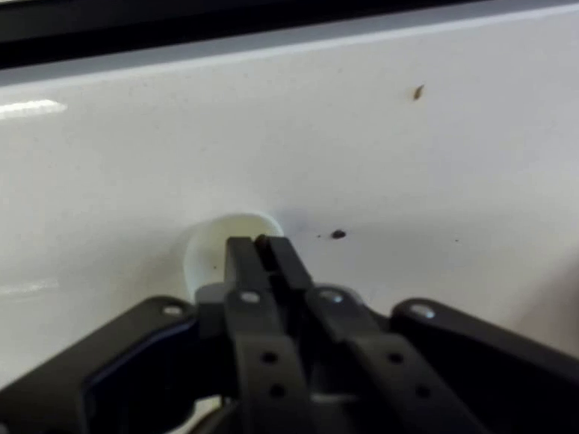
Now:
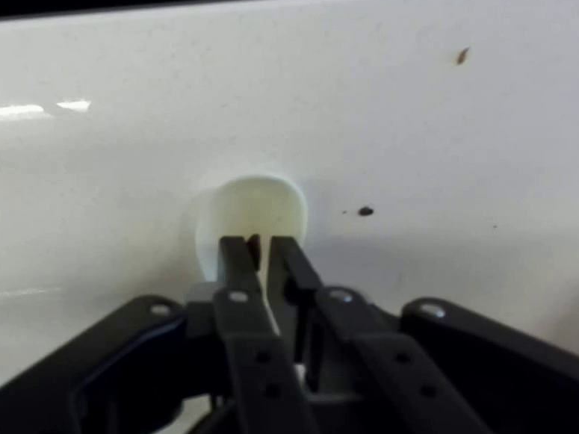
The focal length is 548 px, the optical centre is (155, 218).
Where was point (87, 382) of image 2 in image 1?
on the gripper
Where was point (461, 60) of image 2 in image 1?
[417, 96]
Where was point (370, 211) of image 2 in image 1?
[343, 234]
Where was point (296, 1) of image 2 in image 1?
[263, 53]
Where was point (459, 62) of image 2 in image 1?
[415, 98]
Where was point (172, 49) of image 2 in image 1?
[153, 103]
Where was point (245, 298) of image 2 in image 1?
on the gripper
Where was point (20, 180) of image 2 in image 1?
[20, 226]
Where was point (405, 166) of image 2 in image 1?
[371, 193]
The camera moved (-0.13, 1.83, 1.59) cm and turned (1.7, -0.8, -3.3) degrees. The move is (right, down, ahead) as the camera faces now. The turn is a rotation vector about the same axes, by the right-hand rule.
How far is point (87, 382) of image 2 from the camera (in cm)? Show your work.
In image 1: it moves with the camera, so can't triangulate
Depth by eye ≈ 9.6 cm
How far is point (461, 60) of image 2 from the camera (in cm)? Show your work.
In image 1: (417, 96)
Lens distortion: small
Without the rotation = (417, 96) rotated by (-1.7, 0.8, 3.3) degrees = (431, 128)
Shift in y = 128 − 60 = 68 px
Pixels from centre = 128 − 218 = -90 px
Depth = (focal length × move down − pixels from centre × move ahead) ÷ shift = (548 × 1.83 − (-90) × 1.59) ÷ 68 = (1002.84 − (-143.1)) ÷ 68 = 1145.94 ÷ 68 = 16.9 cm
